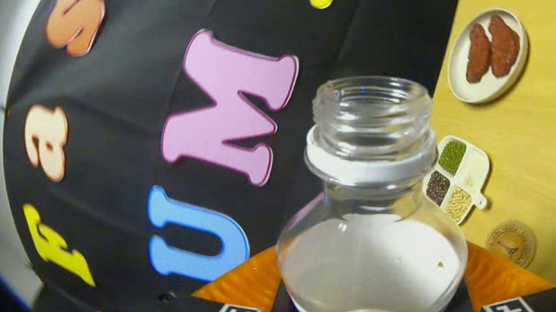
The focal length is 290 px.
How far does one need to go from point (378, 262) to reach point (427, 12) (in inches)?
33.88

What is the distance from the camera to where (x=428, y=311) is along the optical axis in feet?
0.265

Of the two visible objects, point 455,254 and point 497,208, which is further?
point 497,208

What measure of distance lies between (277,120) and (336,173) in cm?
63.5

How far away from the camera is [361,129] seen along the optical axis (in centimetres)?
7.3

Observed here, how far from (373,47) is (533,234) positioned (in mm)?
625

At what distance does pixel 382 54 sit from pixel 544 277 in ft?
2.240

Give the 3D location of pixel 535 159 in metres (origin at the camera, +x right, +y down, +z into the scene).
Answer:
(0.359, 0.021, 0.303)

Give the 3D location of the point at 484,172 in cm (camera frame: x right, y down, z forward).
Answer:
(32.8, 4.1, 39.3)

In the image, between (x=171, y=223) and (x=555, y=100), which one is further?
(x=171, y=223)

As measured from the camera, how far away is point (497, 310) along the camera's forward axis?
0.201 feet

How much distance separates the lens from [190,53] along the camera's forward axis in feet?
2.218

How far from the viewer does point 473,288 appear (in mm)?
82

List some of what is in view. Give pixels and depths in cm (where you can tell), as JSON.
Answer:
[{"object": "clear bottle", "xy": [370, 231]}, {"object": "seed tray", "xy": [458, 178], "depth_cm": 43.8}]

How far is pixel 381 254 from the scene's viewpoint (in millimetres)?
85

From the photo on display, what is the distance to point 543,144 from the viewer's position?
0.292 metres

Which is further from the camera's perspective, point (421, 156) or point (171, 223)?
point (171, 223)

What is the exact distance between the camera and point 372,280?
0.276ft
